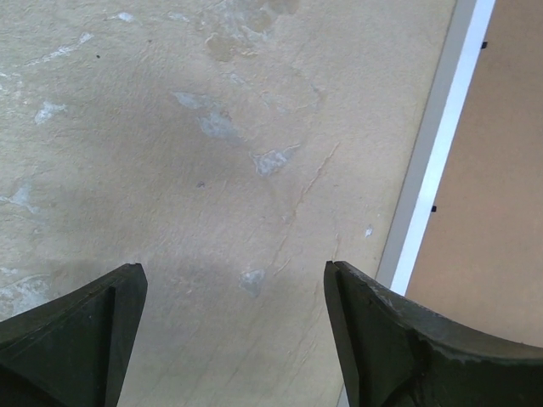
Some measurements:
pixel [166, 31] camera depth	0.161 meters
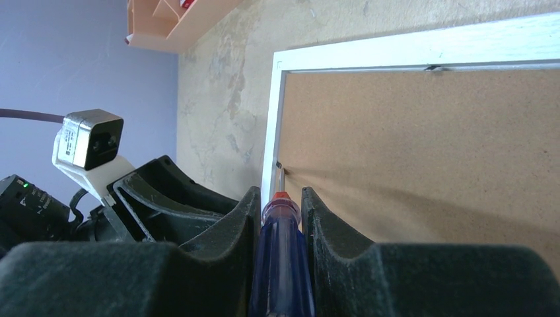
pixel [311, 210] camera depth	0.108 meters
